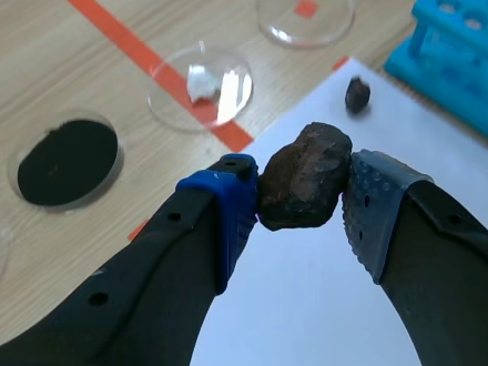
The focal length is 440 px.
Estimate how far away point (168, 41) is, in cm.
40.2
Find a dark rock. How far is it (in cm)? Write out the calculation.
Location: (358, 93)
Edge pixels: (353, 113), (361, 81)
Size in the image = √((361 − 353)² + (113 − 81)²) = 33 px
Actual size ≈ 2.6 cm
Depth = focal length × actual size ÷ size in the image = 440 × 2.6 ÷ 33 = 34.7 cm
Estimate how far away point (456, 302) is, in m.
0.094
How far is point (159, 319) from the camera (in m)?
0.086
